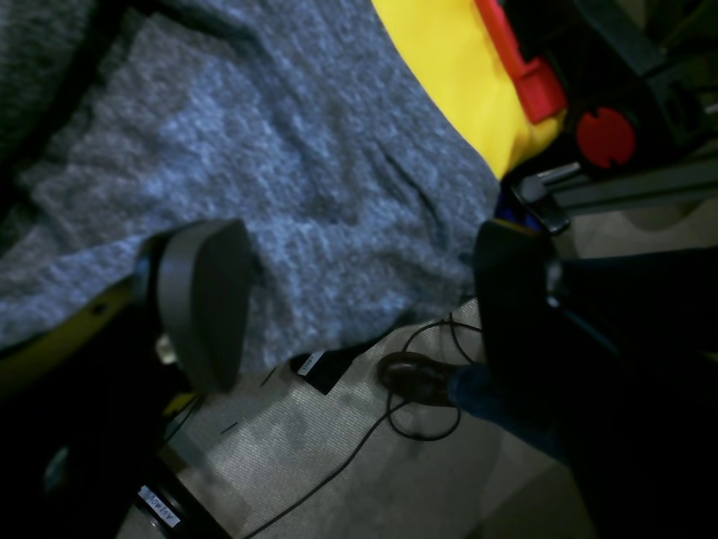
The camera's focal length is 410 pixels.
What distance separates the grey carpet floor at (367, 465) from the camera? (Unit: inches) Depth: 34.9 in.
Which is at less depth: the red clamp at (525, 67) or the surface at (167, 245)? The surface at (167, 245) is nearer the lens.
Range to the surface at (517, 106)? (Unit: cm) Roughly 14.7 cm from the viewpoint.
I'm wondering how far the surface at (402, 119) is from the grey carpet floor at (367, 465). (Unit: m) About 0.887 m, straight-line.
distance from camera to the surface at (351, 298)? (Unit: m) Its depth is about 0.124 m.
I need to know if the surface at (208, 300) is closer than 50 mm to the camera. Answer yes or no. no
